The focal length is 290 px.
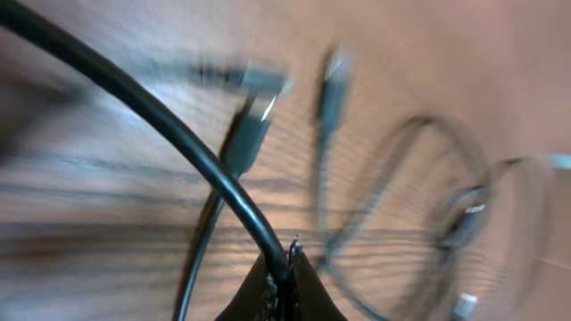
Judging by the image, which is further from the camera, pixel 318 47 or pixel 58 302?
pixel 318 47

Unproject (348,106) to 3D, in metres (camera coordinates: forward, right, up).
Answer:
(0.168, 0.036, 0.032)

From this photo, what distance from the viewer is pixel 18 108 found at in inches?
3.14

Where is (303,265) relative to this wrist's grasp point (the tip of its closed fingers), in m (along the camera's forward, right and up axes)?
(-0.016, 0.006, 0.005)

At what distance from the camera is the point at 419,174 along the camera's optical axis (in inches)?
9.38

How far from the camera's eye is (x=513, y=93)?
373mm

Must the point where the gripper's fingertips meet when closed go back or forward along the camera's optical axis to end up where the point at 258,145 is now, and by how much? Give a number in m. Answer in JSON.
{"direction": "forward", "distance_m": 0.027}

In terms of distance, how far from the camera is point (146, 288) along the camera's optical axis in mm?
110

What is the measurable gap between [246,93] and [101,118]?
55 mm

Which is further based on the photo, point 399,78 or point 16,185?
point 399,78

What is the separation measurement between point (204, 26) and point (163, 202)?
0.069 metres

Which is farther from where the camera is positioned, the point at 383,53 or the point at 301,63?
the point at 383,53

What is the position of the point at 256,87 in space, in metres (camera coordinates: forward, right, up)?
(0.127, -0.013, 0.032)

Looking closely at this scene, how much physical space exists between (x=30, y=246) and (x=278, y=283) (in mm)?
75

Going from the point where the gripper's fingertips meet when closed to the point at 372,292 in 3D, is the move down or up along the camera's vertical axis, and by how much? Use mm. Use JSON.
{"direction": "down", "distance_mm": 66}

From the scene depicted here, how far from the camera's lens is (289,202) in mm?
150

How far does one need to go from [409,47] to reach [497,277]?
1.535 ft

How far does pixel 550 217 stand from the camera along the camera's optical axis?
654 millimetres

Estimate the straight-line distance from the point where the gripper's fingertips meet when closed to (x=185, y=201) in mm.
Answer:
47

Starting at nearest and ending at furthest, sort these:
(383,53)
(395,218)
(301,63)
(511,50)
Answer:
(301,63)
(383,53)
(395,218)
(511,50)

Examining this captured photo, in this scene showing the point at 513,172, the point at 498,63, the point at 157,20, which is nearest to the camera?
the point at 157,20

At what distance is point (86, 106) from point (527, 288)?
0.877 metres

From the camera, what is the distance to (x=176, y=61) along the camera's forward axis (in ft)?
0.342

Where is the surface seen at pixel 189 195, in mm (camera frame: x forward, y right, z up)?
(115, -39, -14)

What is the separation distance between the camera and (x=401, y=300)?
0.254 meters

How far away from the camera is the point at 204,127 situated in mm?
115

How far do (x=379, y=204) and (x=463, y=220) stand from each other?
18.1 cm
